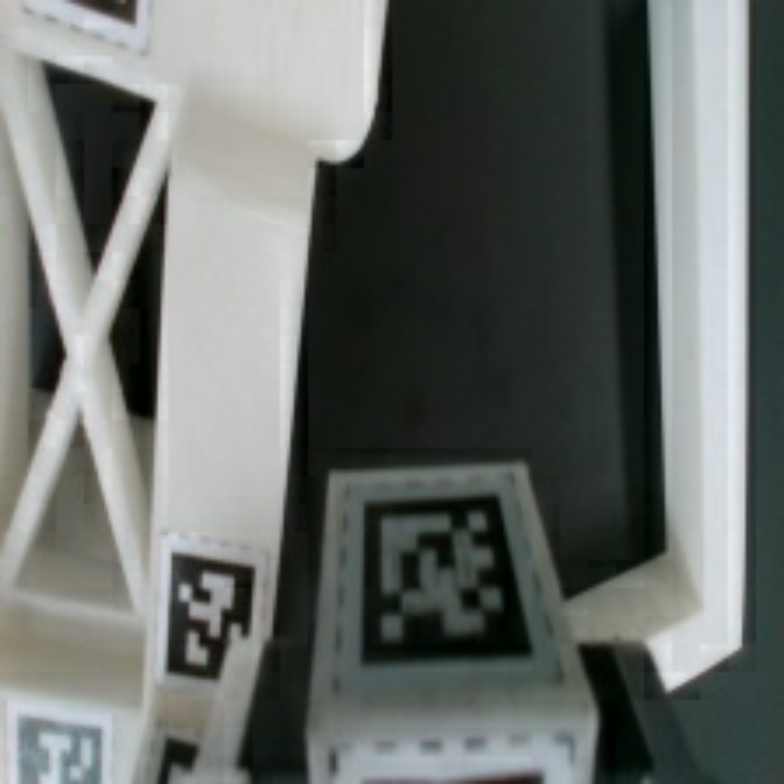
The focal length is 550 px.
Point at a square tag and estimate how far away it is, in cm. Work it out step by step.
Position in the image: (211, 593)
Edge pixels: (159, 610), (264, 610)
Apparent size = 264 - 159 = 105 px
Actual size: about 2.6 cm
Distance from the camera = focal length * actual size / apparent size = 550 * 2.6 / 105 = 13.6 cm
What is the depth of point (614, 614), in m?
0.26
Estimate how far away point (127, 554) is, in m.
0.15
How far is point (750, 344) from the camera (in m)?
0.26
